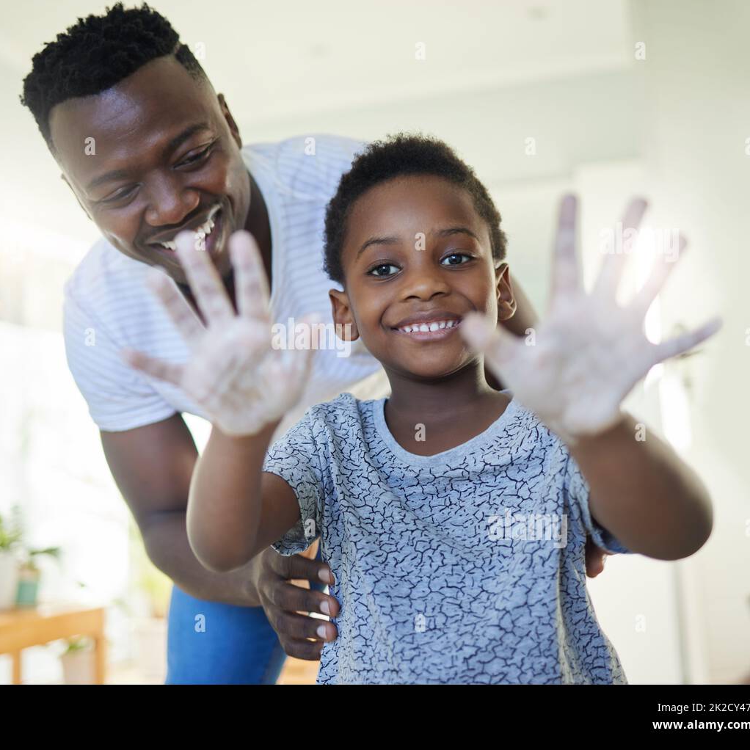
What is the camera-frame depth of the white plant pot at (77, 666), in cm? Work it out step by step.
Opposite edges: (81, 648), (81, 684)
Physical size across the view: about 10.0 cm
Size in the image = 684 - 648 = 36 px
Focal length: about 840 px
Depth = focal length * physical size / size in the image = 840 * 10.0 / 36 = 233.3 cm
